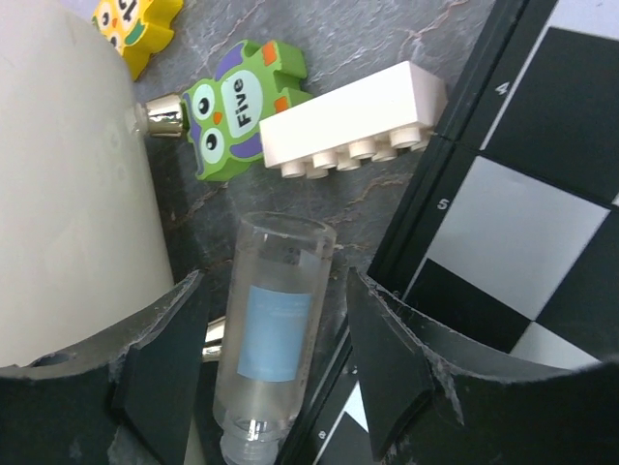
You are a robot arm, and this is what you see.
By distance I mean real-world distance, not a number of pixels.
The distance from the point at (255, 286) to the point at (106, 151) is 9 cm.
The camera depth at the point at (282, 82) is 18 cm.
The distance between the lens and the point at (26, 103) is 14 cm.
